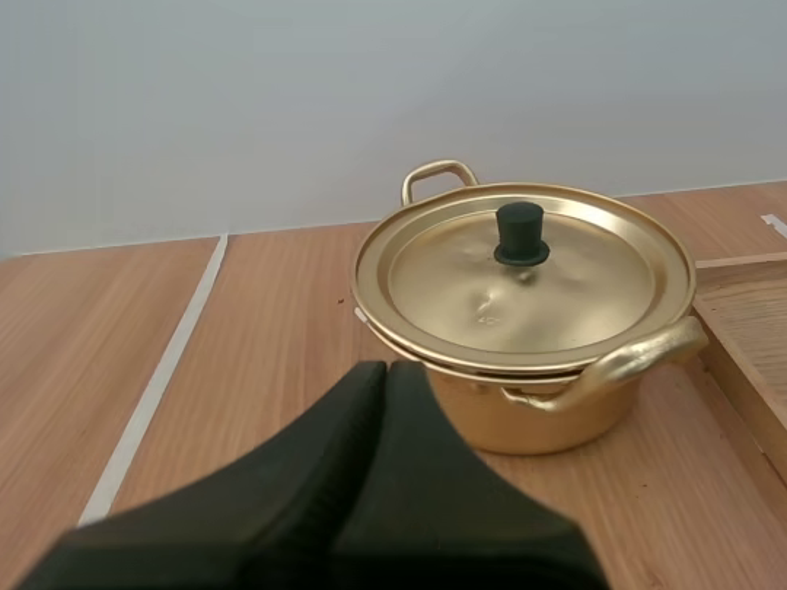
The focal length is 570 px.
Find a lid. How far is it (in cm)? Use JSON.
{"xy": [513, 278], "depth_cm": 27.1}
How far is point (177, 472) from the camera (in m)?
0.277
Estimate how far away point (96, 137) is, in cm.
44.0
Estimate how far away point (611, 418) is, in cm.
26.9
